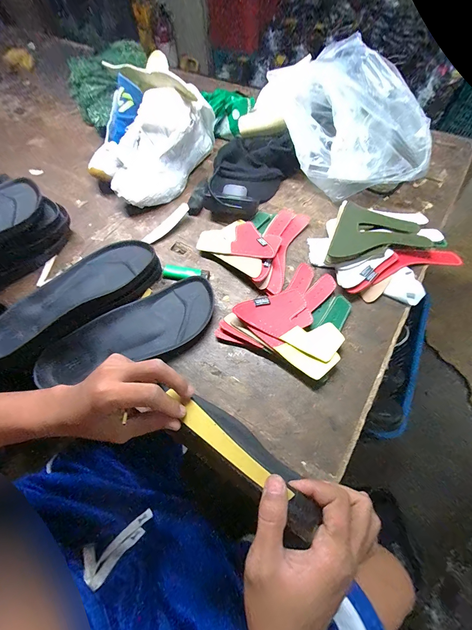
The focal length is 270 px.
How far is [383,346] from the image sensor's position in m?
0.39

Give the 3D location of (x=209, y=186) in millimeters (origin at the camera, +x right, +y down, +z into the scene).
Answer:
(-53, -260, 550)

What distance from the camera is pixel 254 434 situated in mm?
350

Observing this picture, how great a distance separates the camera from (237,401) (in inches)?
14.58

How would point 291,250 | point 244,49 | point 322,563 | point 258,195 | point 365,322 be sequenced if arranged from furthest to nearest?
point 244,49 → point 258,195 → point 291,250 → point 365,322 → point 322,563

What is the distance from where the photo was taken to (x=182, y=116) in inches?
19.87

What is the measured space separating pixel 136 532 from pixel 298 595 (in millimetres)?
321

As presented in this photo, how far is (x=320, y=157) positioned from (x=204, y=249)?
28.1 centimetres

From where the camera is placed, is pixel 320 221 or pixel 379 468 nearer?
pixel 320 221

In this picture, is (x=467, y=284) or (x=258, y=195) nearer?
(x=258, y=195)

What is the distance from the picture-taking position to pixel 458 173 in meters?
0.54

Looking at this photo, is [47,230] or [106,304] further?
[47,230]

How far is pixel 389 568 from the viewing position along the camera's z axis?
0.42m

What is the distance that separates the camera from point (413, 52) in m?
1.45

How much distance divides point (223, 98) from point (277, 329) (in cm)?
55.0

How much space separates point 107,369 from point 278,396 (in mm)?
218

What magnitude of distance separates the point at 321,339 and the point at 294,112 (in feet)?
1.58

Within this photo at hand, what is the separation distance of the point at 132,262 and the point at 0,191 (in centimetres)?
26.7

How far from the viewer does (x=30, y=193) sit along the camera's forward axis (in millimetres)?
493

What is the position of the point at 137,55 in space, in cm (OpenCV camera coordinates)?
(-33.4, -88.0, 92.5)

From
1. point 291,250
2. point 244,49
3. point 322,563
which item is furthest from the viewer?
point 244,49

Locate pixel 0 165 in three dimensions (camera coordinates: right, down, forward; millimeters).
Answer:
(-586, -373, 679)

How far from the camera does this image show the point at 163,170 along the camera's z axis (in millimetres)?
538
